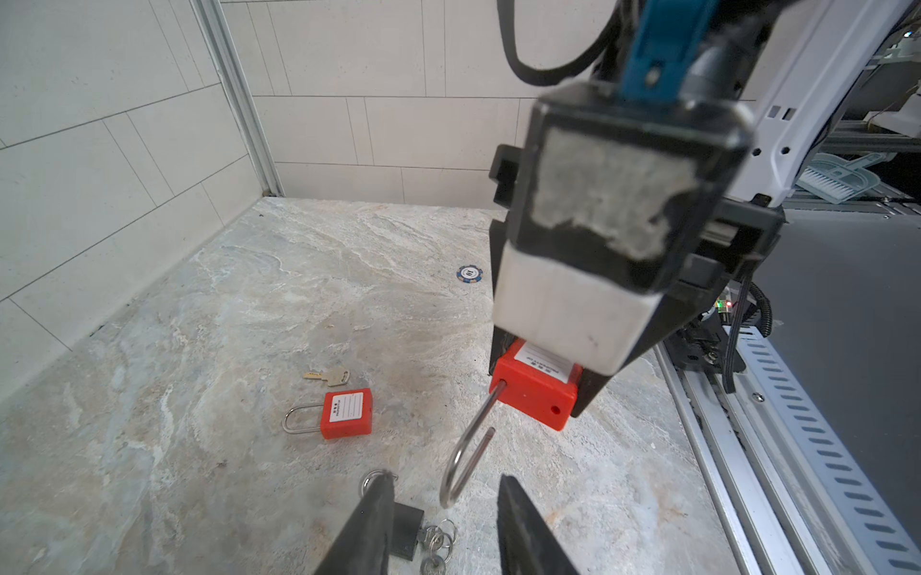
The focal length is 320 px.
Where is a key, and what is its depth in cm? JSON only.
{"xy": [337, 376], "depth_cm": 36.9}
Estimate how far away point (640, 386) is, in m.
0.351
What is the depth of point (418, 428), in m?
0.322
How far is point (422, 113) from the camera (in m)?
0.629
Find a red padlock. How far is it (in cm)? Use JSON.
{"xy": [538, 376], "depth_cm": 14.8}
